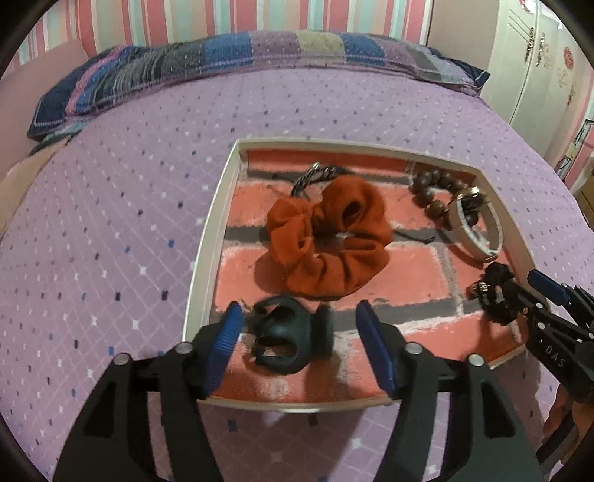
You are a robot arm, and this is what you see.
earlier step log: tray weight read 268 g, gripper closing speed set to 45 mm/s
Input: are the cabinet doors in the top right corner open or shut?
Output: shut
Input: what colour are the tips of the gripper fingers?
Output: blue
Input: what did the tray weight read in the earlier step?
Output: the tray weight read 268 g.
Input: If you stretched a string from the purple bed cover at pixel (111, 222) straight to the spot at pixel (222, 59), how long would it be? (in cm)
Output: 67.7
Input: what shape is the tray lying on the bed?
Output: rectangular
